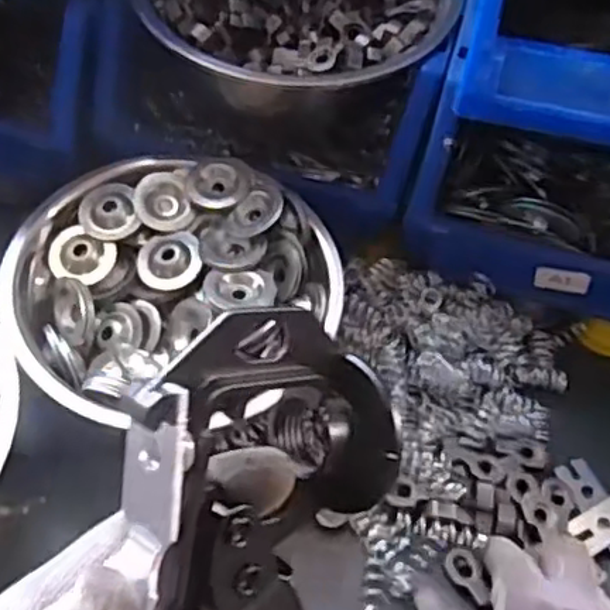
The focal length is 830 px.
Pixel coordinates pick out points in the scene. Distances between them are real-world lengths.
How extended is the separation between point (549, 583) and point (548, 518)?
0.230 feet

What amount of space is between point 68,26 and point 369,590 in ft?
1.173

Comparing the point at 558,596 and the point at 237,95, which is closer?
the point at 558,596

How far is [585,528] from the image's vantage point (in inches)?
18.71

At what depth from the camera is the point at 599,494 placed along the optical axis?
1.597 ft

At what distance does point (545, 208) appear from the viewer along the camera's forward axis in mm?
485

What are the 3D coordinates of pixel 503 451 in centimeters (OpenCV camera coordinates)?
(11.3, 8.2, 49.2)

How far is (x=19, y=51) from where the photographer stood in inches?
23.75

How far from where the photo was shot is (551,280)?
0.510 meters

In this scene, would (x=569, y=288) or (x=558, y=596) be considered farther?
(x=569, y=288)

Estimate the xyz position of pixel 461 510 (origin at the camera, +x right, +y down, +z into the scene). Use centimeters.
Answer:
(8.3, 11.0, 46.4)

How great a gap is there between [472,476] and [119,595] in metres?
0.318

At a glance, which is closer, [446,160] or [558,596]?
[558,596]

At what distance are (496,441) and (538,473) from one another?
2.9cm

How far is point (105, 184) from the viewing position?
0.498 metres

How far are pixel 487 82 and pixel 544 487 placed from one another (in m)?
0.230

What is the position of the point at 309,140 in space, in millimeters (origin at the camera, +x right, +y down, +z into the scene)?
(3, -114, 563)

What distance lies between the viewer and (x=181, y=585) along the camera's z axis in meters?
0.205

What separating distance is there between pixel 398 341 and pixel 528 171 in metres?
0.126

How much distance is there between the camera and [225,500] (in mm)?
219

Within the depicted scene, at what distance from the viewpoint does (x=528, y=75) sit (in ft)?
1.339
